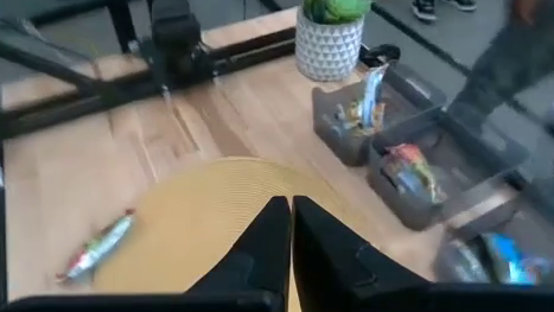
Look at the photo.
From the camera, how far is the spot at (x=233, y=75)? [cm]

81 centimeters

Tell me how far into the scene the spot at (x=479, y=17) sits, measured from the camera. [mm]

2785 millimeters

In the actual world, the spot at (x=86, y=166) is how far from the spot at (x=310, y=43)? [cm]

46 centimeters

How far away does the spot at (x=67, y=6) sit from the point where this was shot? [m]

0.84 meters

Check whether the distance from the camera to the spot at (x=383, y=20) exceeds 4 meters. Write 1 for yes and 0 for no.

0

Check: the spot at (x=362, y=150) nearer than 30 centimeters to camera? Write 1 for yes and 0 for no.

0

